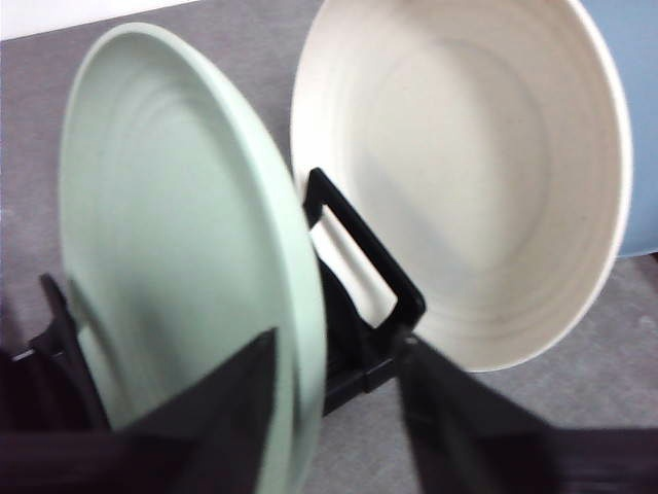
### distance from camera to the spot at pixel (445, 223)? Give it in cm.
24.9 cm

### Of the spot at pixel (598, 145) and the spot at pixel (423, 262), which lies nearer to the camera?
the spot at pixel (598, 145)

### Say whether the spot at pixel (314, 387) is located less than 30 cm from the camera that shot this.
yep

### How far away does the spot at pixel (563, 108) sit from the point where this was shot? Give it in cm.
16.6 cm

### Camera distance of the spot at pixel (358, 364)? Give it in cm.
27.2 cm

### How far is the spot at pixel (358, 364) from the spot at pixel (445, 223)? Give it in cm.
9.6 cm

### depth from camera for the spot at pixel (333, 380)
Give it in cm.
27.0 cm

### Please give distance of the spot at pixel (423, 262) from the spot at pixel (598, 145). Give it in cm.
12.5 cm

